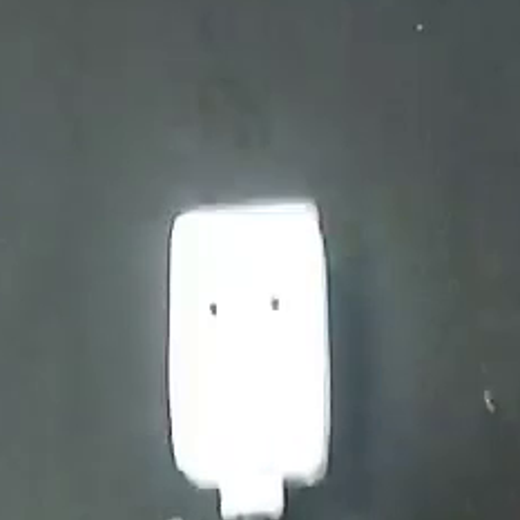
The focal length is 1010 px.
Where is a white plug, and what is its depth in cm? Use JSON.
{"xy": [248, 353], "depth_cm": 18.7}
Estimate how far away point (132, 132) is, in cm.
22.9
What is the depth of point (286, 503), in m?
0.195
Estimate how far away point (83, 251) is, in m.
0.220
